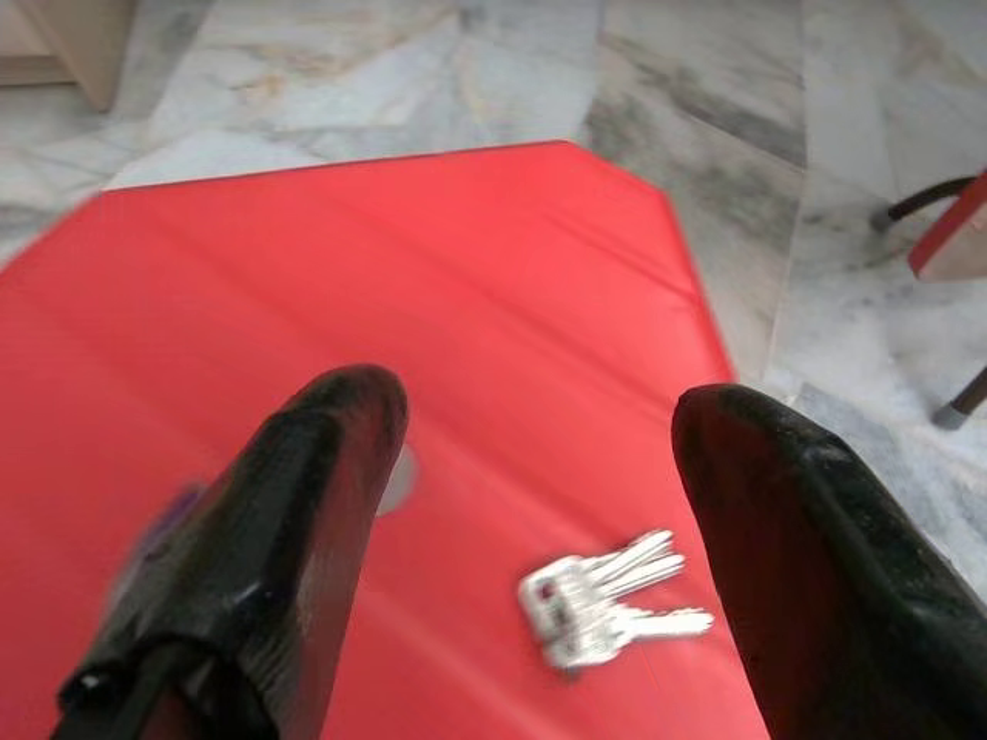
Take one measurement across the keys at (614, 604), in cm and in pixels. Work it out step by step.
Real size ≈ 2.6 cm
Edges: (599, 556), (626, 644)
Size in pixels = √((626 - 599)² + (644 - 556)²) = 92 px
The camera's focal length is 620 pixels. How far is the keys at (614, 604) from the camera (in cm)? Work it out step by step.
Distance from the camera = focal length · real size / size in pixels = 620 · 2.6 / 92 = 17.5 cm
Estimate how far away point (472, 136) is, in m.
0.874
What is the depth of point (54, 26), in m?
0.765
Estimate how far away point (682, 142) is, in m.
0.882
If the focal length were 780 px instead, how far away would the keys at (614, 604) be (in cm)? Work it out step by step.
Distance from the camera = focal length · real size / size in pixels = 780 · 2.6 / 92 = 22.0 cm
